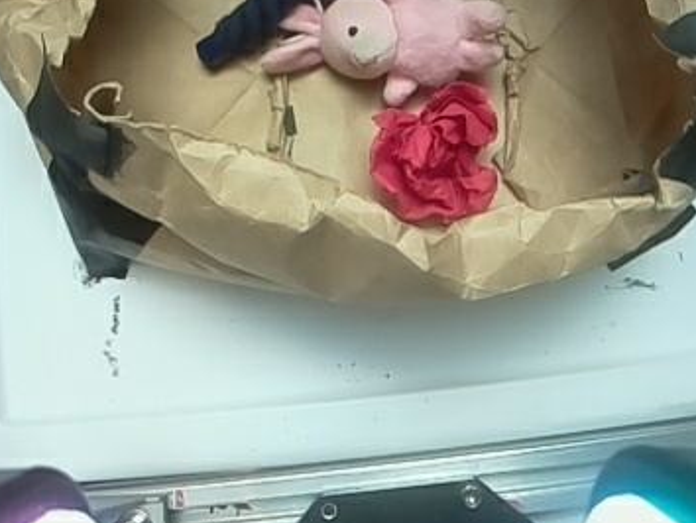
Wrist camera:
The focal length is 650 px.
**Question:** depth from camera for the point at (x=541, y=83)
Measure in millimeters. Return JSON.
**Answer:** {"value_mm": 294}

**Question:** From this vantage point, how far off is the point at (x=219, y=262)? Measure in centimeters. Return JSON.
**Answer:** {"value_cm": 22.1}

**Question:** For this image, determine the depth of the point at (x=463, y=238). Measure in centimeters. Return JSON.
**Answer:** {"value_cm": 18.2}

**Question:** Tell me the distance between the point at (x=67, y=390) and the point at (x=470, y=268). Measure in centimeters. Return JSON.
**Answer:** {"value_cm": 19.0}

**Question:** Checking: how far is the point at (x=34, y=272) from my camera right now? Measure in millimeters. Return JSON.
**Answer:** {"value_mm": 283}

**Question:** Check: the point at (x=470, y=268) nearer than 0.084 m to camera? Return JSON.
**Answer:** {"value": false}

